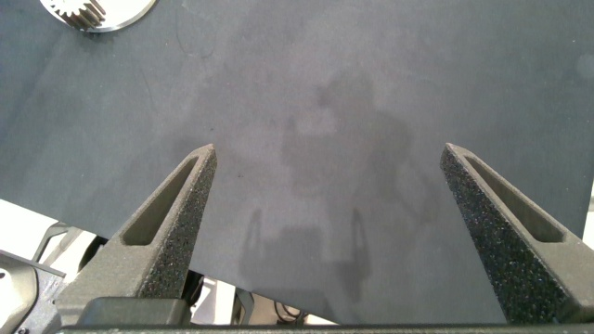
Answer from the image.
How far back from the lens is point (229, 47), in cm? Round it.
34 cm
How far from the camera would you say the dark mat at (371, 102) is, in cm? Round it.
33 cm
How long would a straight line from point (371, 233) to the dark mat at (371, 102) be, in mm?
142 mm
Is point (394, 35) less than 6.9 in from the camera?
no
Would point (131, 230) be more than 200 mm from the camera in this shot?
no
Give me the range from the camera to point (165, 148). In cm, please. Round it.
32 cm
